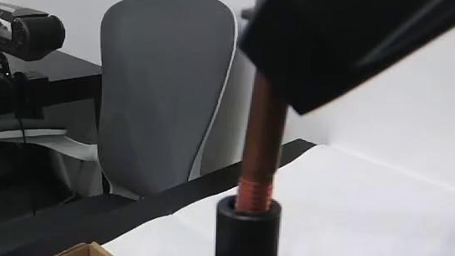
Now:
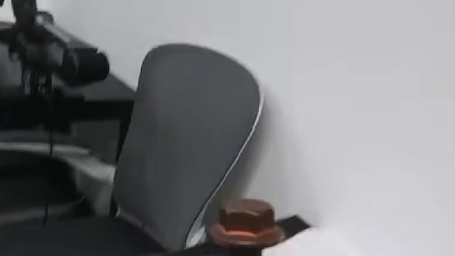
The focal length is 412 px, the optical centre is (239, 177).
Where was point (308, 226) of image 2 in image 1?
[315, 144]
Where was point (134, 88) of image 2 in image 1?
[99, 63]
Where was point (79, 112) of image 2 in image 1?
[46, 95]
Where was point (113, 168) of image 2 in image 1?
[95, 145]
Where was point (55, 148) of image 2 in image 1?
[28, 134]
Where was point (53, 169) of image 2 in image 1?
[39, 178]
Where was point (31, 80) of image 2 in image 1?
out of view
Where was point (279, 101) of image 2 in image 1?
hidden
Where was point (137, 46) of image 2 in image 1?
[93, 16]
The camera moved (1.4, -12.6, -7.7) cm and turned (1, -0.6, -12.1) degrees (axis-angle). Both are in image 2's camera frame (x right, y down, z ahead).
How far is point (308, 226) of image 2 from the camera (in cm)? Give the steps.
Match in image 1: (315, 144)
Lens distortion: small
Without the rotation = (315, 144) rotated by (-1, 0.6, 12.1) degrees = (324, 168)
Shift in y = 168 - 226 = -58 px
Pixels from centre = 168 - 177 = -9 px
Depth = (focal length * move down - pixels from centre * move ahead) / shift = (412 * (-12.6) - (-9) * (-7.7)) / (-58) = (-5191.2 - 69.3) / (-58) = -5260.5 / (-58) = 90.7 cm
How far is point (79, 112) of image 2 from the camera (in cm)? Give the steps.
Match in image 1: (46, 95)
Lens distortion: small
Without the rotation = (46, 95) rotated by (-1, 0.6, 12.1) degrees = (72, 65)
Shift in y = 65 - 112 = -47 px
Pixels from centre = 65 - 177 = -112 px
Depth = (focal length * move down - pixels from centre * move ahead) / shift = (412 * (-12.6) - (-112) * (-7.7)) / (-47) = (-5191.2 - 862.4) / (-47) = -6053.6 / (-47) = 128.8 cm
